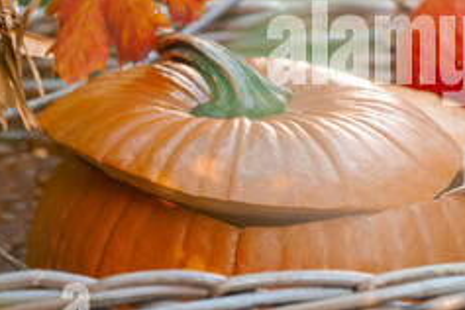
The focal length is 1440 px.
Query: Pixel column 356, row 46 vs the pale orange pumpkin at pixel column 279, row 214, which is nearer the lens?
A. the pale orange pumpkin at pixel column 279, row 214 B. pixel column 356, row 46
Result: A. the pale orange pumpkin at pixel column 279, row 214
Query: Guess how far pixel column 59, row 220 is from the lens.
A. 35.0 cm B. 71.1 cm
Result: B. 71.1 cm
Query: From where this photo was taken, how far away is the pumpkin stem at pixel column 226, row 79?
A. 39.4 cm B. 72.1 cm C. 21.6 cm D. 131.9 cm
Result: B. 72.1 cm
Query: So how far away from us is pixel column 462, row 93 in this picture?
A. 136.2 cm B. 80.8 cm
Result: B. 80.8 cm
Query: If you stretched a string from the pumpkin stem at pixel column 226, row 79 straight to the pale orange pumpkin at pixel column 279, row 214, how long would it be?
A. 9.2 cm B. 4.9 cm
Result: A. 9.2 cm
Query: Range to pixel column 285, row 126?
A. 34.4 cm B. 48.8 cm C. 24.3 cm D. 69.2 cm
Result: D. 69.2 cm
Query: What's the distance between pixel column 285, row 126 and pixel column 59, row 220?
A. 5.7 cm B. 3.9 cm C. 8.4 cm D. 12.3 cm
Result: D. 12.3 cm
